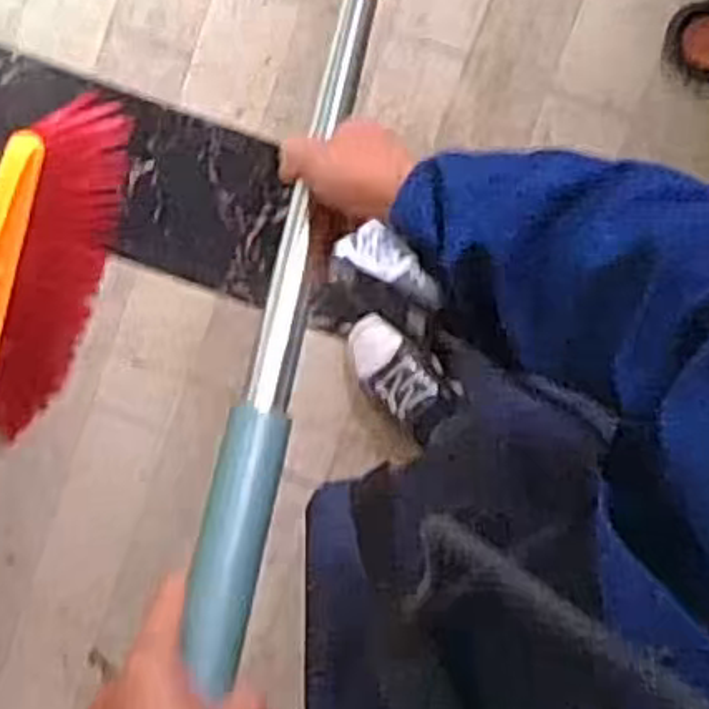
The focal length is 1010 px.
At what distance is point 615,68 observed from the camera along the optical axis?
3.614 ft

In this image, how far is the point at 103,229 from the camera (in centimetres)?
115.2

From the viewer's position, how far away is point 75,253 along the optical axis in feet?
3.792

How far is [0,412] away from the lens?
1.204 metres

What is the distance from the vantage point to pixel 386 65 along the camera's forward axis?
43.53 inches

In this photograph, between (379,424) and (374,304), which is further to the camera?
(379,424)

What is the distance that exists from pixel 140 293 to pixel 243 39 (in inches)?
12.61

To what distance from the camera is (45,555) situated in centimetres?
127.5

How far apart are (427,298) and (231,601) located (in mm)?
165

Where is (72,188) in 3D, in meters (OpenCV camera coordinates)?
(-0.324, -0.190, 1.126)

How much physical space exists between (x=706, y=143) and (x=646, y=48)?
0.122 m

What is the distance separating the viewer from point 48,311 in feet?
3.845

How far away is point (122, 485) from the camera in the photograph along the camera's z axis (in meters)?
1.250

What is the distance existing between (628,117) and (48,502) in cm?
82.0

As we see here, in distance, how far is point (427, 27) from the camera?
3.592 ft

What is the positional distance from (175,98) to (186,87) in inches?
0.73

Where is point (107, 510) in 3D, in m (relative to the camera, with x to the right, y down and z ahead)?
(-0.304, 0.186, 1.260)

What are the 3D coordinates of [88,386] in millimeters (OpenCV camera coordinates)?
(-319, 36, 1209)

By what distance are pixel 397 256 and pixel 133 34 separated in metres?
0.752
